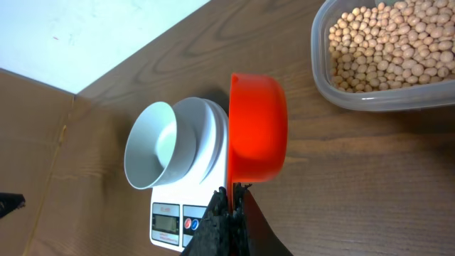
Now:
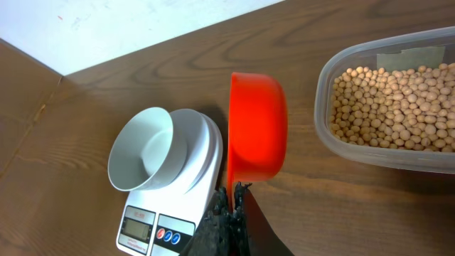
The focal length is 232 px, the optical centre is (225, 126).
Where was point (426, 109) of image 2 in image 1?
[439, 34]
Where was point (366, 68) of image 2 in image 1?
[363, 8]
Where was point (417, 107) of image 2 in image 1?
[428, 36]
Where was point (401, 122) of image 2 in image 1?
[411, 57]
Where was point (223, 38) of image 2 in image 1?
[213, 18]
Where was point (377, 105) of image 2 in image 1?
[382, 45]
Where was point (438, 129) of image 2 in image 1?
[454, 55]
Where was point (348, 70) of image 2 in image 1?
[343, 14]
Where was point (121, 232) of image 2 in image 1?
[153, 229]
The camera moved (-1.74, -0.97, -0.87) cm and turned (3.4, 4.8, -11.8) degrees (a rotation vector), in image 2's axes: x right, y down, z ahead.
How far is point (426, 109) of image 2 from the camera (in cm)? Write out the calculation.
Same point in image 1: (439, 34)
Lens distortion: small
Without the rotation = (439, 34) rotated by (-3.4, -4.8, 11.8) degrees = (414, 95)
Parallax in y = 95 - 109 = -14 px
Pixels from centre = 95 - 126 = -31 px
Depth = (focal length * move down - pixels from centre * move ahead) / parallax = (232 * (-0.97) - (-31) * (-0.87)) / (-14) = (-225.04 - 26.97) / (-14) = -252.01 / (-14) = 18.0 cm
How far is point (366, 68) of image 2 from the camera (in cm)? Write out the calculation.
Same point in image 1: (363, 8)
Lens distortion: small
Without the rotation = (363, 8) rotated by (-3.4, -4.8, 11.8) degrees = (353, 56)
Parallax in x = 353 - 366 = -13 px
Pixels from centre = 353 - 225 = 128 px
Depth = (focal length * move right - pixels from centre * move ahead) / parallax = (232 * (-1.74) - 128 * (-0.87)) / (-13) = (-403.68 - (-111.36)) / (-13) = -292.32 / (-13) = 22.5 cm
